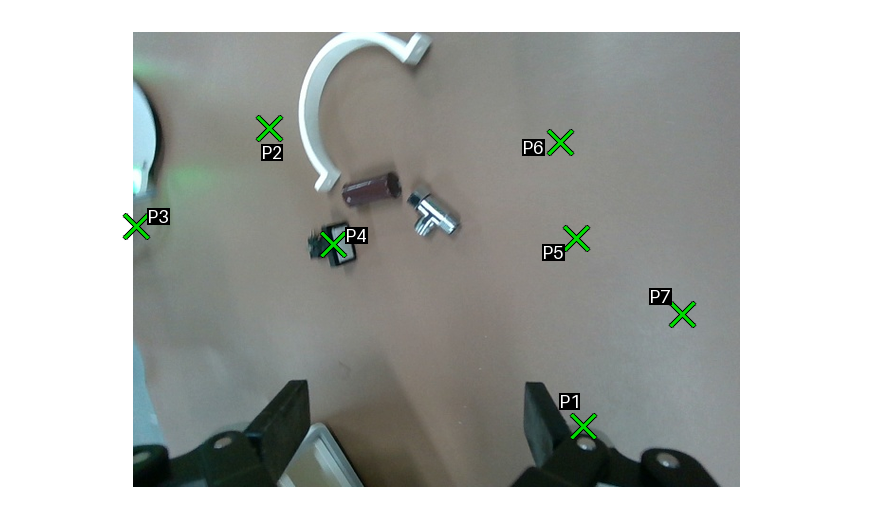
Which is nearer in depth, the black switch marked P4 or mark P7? mark P7
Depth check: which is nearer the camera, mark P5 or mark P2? mark P5
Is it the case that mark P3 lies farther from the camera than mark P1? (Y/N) Y
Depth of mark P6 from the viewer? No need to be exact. around 13 inches
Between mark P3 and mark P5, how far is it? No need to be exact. around 27 inches
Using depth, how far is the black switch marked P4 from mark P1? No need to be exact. around 14 inches
